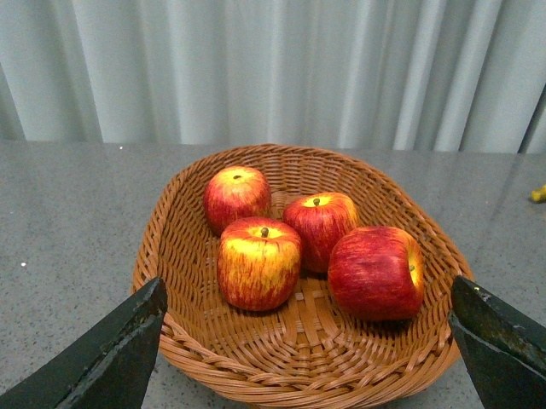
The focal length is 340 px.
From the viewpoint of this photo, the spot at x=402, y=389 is 16.3 cm away.
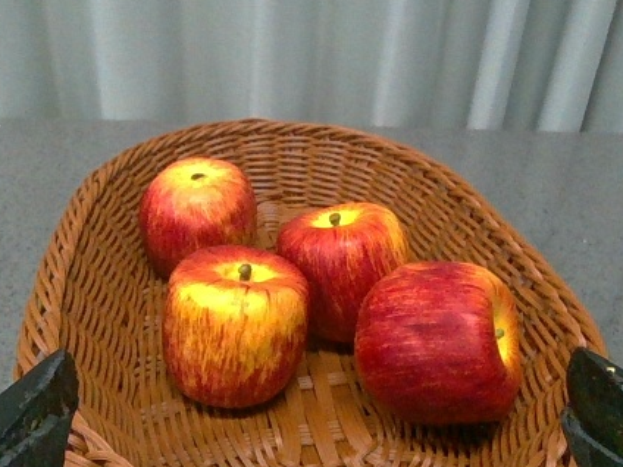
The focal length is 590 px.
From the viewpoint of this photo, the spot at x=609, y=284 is 41.6 cm away.
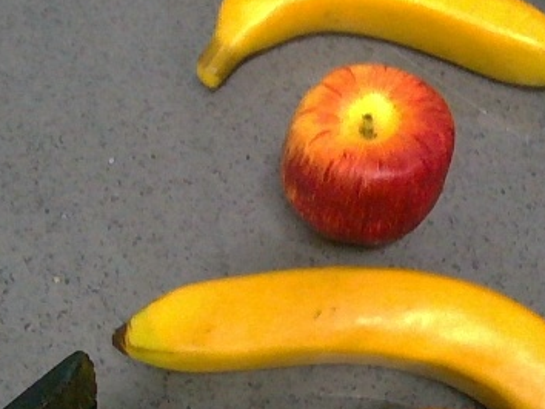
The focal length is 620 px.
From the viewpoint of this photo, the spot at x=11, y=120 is 32.4 cm away.
